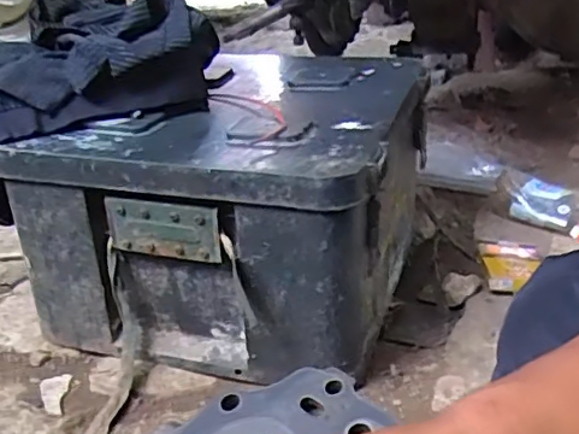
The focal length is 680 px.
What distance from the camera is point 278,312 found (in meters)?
0.606

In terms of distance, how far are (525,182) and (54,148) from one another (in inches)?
25.69

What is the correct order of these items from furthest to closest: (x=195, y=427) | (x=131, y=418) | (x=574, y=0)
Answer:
(x=574, y=0)
(x=131, y=418)
(x=195, y=427)

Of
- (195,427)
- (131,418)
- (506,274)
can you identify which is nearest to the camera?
(195,427)

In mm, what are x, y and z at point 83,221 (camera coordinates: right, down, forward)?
(-194, 5, 631)

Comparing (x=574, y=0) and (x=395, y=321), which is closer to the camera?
(x=395, y=321)

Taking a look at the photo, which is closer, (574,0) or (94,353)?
(94,353)

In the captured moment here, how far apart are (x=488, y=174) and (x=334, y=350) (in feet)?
1.984

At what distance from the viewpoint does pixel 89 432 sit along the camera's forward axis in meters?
0.598

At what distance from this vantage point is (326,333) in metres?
0.599

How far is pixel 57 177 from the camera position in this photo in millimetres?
608

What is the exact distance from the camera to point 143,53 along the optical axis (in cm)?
66.1

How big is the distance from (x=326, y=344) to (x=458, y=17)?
2.014 feet

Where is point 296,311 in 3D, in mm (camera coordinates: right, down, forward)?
(6, 86, 599)

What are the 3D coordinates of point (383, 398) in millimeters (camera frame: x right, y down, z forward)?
(89, 172, 629)

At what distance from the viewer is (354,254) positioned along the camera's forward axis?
0.586 m

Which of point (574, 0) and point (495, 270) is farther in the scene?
point (574, 0)

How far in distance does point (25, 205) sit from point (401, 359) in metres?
0.401

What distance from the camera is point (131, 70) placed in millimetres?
657

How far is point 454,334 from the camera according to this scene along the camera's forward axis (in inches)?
27.57

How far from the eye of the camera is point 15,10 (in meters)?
1.576

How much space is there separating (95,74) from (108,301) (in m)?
0.222

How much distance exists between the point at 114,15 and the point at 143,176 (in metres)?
0.291
